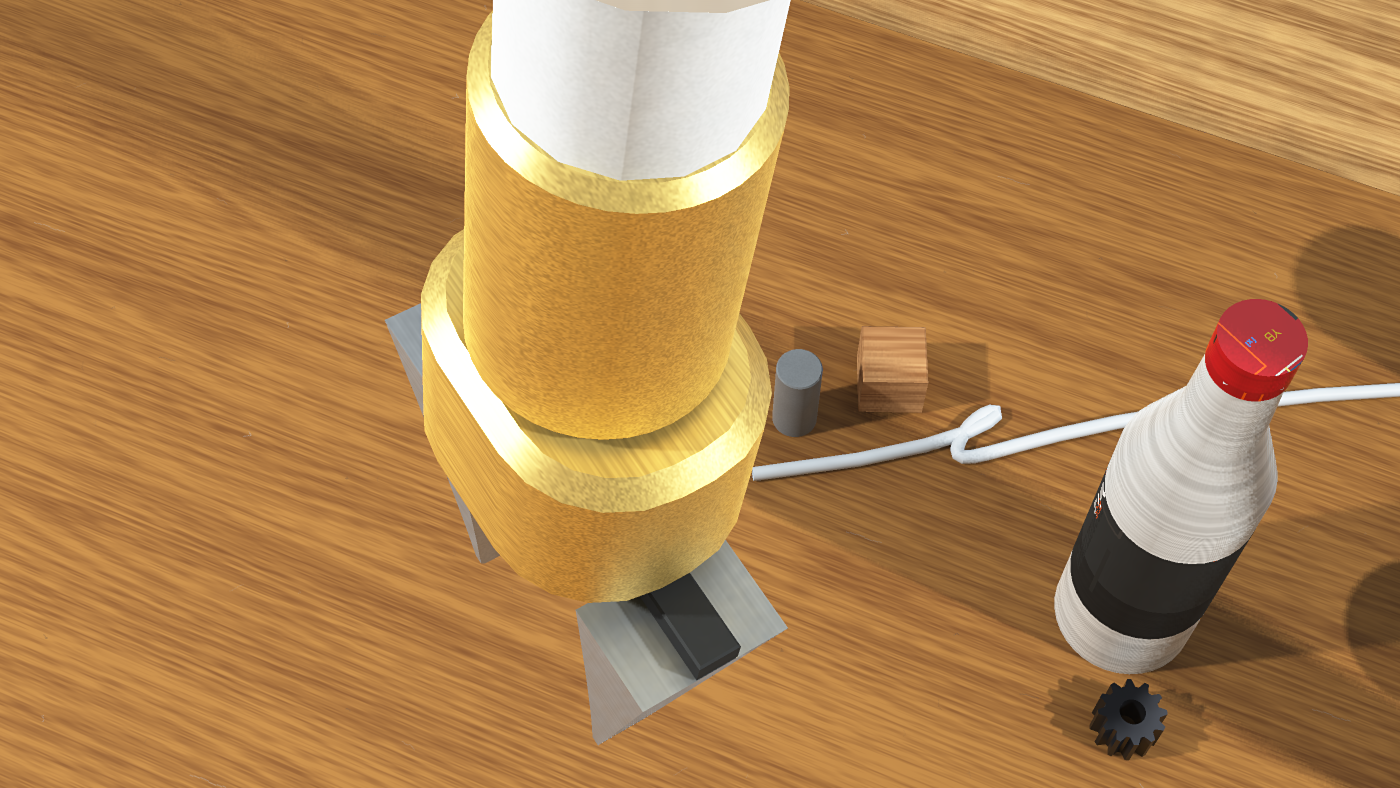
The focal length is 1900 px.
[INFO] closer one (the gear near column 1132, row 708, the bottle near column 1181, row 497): the bottle
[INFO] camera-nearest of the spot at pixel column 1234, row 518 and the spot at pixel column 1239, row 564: the spot at pixel column 1234, row 518
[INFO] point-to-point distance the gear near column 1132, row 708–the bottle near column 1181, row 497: 5.8 inches
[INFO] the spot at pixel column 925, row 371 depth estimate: 33.7 inches
